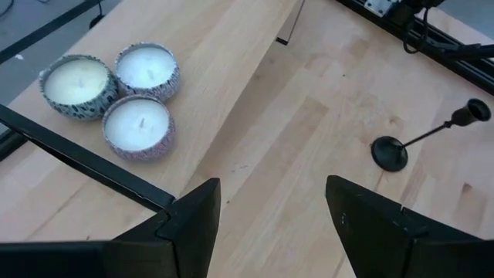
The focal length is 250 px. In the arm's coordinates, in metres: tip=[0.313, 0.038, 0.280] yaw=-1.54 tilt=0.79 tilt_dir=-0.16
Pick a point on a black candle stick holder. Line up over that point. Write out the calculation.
Black candle stick holder: at (388, 149)
Where the gripper would land: (219, 233)
Error right in the image ≈ 0.296 m
Error up in the image ≈ 0.145 m
Image right, in the arm's axes = (cos(yaw), sin(yaw)) = (cos(-1.54), sin(-1.54)) = (0.031, -1.000)
Image up, in the arm's axes = (-sin(yaw), cos(yaw)) = (1.000, 0.031)
Move = error right · image right + error up · image up = 0.296 · (0.031, -1.000) + 0.145 · (1.000, 0.031) = (0.154, -0.292) m
Target = tip + move = (0.313, 0.038) + (0.154, -0.292) = (0.467, -0.254) m
Distance to move = √(0.154² + (-0.292)²) = 0.330 m
Lined up before moving (within 0.02 m)? 0.330 ≥ 0.02, so no
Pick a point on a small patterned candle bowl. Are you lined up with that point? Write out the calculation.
Small patterned candle bowl: at (78, 81)
Where the gripper would land: (219, 233)
Error right in the image ≈ -0.153 m
Error up in the image ≈ 0.120 m
Image right, in the arm's axes = (cos(yaw), sin(yaw)) = (cos(-1.54), sin(-1.54)) = (0.031, -1.000)
Image up, in the arm's axes = (-sin(yaw), cos(yaw)) = (1.000, 0.031)
Move = error right · image right + error up · image up = -0.153 · (0.031, -1.000) + 0.120 · (1.000, 0.031) = (0.115, 0.157) m
Target = tip + move = (0.313, 0.038) + (0.115, 0.157) = (0.428, 0.195) m
Distance to move = √(0.115² + 0.157²) = 0.195 m
Lined up (within 0.02 m)? 0.195 ≥ 0.02, so no
